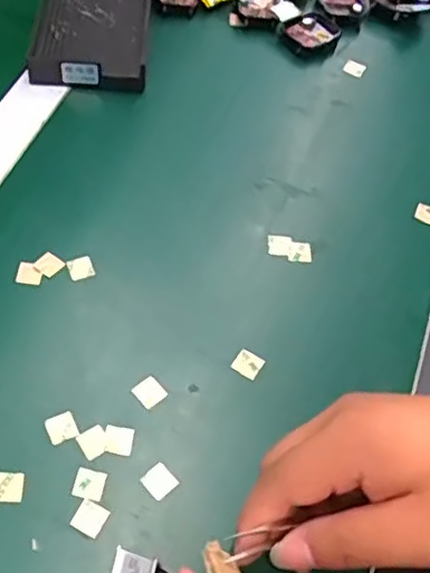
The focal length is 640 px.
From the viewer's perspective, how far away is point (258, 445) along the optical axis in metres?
0.359

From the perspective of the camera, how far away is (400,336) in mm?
412

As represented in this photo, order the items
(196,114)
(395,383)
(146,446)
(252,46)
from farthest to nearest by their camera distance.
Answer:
(252,46) > (196,114) > (395,383) > (146,446)

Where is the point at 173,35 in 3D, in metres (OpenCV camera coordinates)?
(-0.036, -0.208, 0.541)

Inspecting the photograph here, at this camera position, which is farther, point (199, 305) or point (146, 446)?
point (199, 305)

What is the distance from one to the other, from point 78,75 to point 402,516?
1.242ft

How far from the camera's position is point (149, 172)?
0.463 m

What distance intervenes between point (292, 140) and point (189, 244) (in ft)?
0.410

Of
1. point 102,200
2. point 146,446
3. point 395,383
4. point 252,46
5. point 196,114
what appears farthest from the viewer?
point 252,46

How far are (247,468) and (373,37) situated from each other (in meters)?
0.399

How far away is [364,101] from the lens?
52.3cm

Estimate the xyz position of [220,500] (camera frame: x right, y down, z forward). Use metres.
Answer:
(0.003, 0.114, 0.338)

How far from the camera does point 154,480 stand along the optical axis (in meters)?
0.339

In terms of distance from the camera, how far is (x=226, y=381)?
37.9 centimetres

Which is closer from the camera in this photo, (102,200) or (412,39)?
(102,200)

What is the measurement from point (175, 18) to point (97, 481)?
398 millimetres

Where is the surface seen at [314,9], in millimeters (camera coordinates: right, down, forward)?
(83, -235, 571)

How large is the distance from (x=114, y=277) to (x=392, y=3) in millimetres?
362

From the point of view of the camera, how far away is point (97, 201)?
1.458 ft

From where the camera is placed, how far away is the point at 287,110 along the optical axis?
0.509 metres

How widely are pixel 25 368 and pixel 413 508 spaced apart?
0.718ft

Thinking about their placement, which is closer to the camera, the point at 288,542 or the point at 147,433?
the point at 288,542

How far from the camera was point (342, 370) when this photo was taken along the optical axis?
39.3 centimetres
